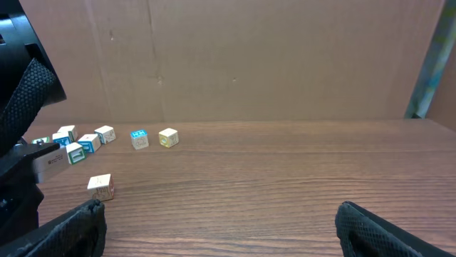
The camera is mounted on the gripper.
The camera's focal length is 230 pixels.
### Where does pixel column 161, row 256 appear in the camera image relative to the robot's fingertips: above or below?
In the camera image, pixel column 161, row 256 is below the robot's fingertips.

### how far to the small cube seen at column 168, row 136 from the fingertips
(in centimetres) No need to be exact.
That's about 42 cm.

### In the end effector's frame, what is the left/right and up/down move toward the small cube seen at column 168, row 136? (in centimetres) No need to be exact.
You'd move 13 cm left and 15 cm down.

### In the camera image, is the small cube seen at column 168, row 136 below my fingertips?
No.

